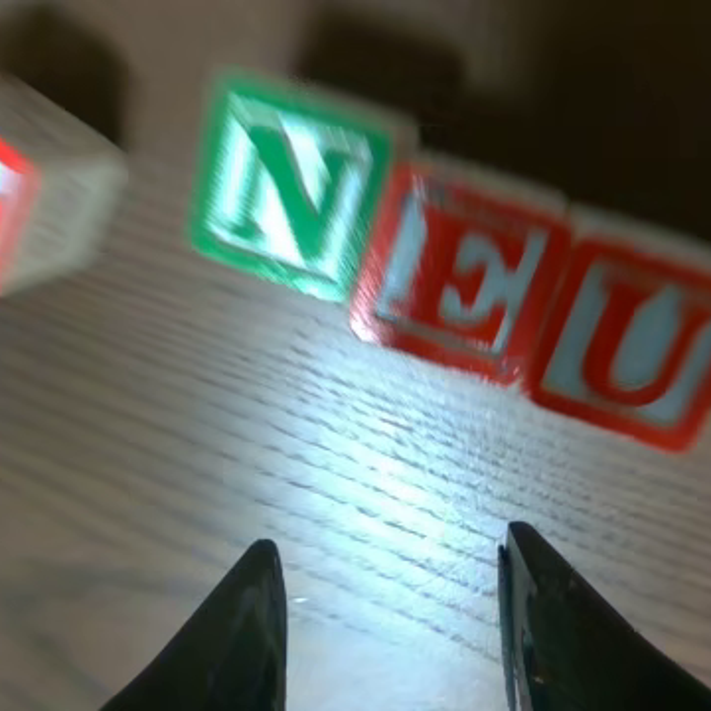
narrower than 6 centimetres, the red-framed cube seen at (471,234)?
yep
